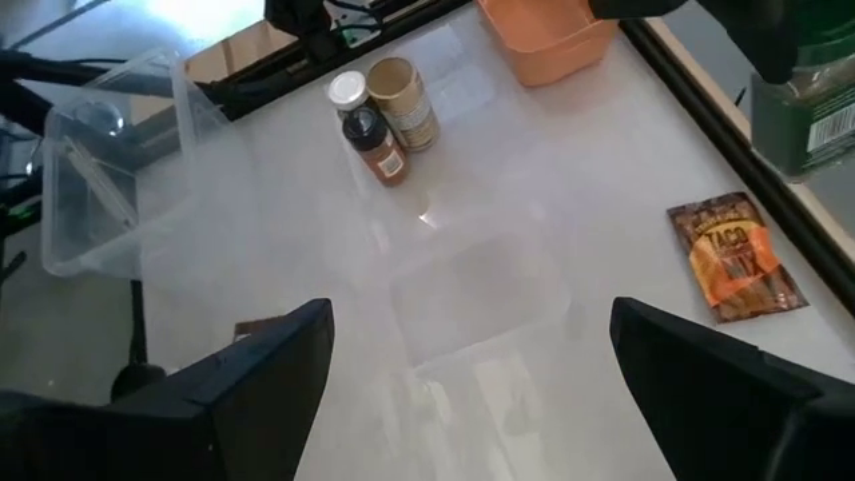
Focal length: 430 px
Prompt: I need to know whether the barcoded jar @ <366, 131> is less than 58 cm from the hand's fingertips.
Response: yes

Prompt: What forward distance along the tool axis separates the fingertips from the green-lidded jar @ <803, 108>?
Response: 14.6 cm

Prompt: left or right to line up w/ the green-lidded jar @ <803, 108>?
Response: right

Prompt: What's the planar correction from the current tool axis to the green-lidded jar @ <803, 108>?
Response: right by 18.7 cm, up by 4.1 cm

